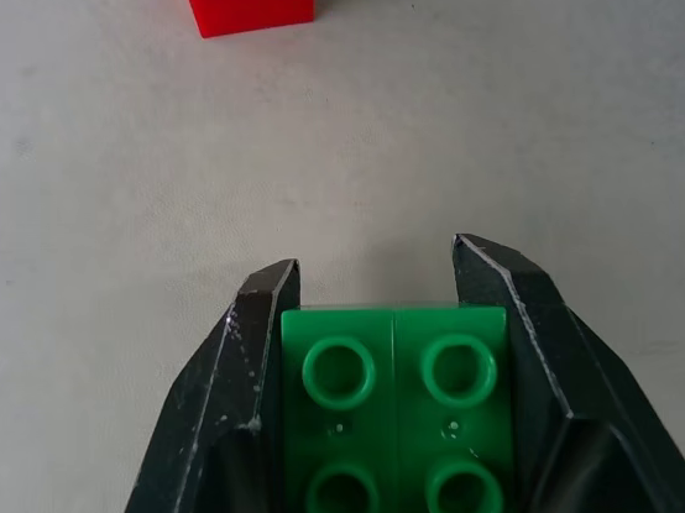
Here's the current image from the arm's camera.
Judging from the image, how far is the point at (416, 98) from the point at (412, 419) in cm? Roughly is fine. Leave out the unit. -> 8
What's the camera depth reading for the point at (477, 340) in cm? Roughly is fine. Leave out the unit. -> 7
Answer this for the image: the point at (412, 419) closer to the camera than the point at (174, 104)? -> Yes.
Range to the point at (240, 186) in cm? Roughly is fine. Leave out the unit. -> 12
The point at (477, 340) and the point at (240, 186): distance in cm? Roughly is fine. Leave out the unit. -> 7
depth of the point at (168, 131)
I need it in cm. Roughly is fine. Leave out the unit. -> 12
